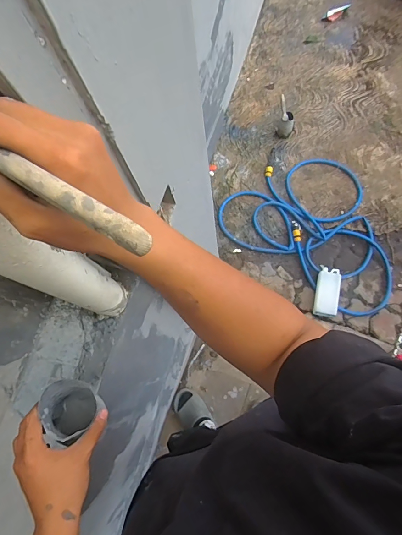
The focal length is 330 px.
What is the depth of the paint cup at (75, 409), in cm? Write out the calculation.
Endpoints: (92, 389), (44, 441)
True size ≈ 9.8 cm
Apparent size = sqrt((92 - 44)^2 + (441 - 389)^2) = 71 px
Depth = focal length * true size / apparent size = 330 * 9.8 / 71 = 45.5 cm
